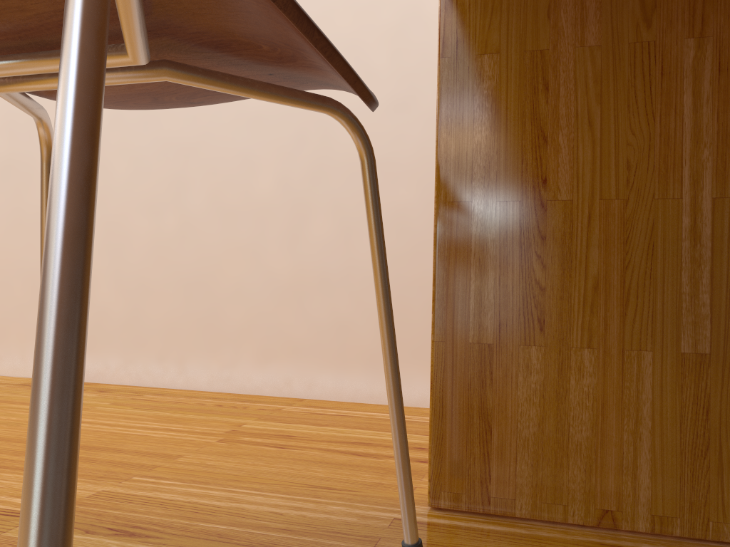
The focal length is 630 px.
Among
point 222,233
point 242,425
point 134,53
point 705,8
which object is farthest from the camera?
point 222,233

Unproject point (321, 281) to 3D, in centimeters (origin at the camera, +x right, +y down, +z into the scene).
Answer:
(-9, 2, 130)

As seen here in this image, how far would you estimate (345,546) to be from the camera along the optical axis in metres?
0.54

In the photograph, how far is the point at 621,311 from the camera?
0.60m

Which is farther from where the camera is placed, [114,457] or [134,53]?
[114,457]

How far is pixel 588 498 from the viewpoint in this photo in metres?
0.60

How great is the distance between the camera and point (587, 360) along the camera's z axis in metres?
0.60

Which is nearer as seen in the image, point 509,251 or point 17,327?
point 509,251

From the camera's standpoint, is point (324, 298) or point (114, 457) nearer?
point (114, 457)

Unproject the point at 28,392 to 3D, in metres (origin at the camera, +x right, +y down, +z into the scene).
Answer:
(-0.68, 0.24, 1.28)

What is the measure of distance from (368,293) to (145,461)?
23.1 inches

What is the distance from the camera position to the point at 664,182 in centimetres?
59

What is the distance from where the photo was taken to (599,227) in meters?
0.60

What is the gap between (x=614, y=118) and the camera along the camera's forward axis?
605mm

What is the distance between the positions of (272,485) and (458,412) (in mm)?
231

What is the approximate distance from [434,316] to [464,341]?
1.5 inches

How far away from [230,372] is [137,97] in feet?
3.12

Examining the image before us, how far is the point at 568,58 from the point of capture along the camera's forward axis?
619 mm

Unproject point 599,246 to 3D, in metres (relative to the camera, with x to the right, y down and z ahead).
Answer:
(0.22, -0.03, 0.60)

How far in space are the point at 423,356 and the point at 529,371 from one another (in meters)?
0.62

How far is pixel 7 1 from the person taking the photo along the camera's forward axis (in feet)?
1.03

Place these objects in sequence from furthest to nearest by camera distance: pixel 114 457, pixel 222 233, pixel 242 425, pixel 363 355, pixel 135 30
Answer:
pixel 222 233
pixel 363 355
pixel 242 425
pixel 114 457
pixel 135 30

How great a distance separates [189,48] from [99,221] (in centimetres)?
119
